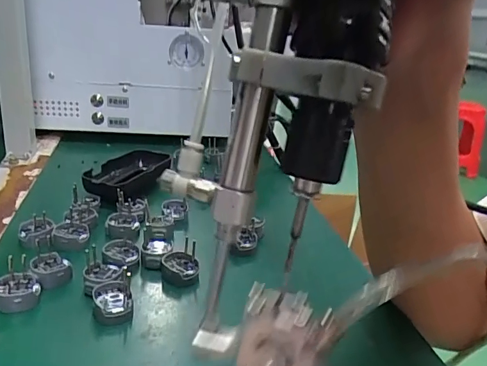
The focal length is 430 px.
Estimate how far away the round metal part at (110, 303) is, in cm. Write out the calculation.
Edges: (112, 280), (112, 325)
Physical size: about 2.9 cm
Size in the image = 325 - 280 = 45 px
Depth = focal length * physical size / size in the image = 430 * 2.9 / 45 = 27.7 cm
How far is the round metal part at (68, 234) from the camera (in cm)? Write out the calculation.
Edges: (51, 236), (90, 236)
Physical size: about 3.2 cm
Size in the image = 90 - 51 = 39 px
Depth = focal length * physical size / size in the image = 430 * 3.2 / 39 = 35.3 cm
